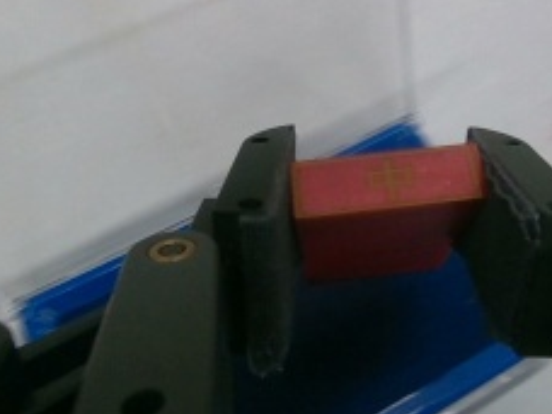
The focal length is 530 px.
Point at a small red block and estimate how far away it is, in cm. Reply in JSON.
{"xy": [383, 204], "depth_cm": 9.7}
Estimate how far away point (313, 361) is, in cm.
14.7
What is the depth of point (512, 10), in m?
0.219
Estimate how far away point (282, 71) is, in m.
0.204
